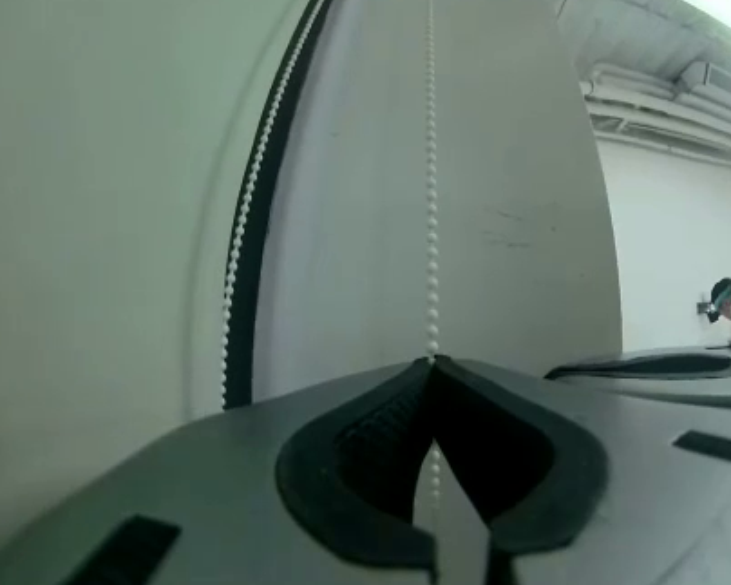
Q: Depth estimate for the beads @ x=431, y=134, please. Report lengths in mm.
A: Roughly 150 millimetres from the viewpoint.
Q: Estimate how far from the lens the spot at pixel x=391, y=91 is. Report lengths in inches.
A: It's roughly 6.2 inches from the lens.
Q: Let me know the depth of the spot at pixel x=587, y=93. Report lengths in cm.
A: 100.1 centimetres.
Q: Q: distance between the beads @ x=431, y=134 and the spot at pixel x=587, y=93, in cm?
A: That's roughly 185.5 centimetres.
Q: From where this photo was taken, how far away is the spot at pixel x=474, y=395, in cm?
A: The depth is 8.5 centimetres.
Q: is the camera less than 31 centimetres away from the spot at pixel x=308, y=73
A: yes
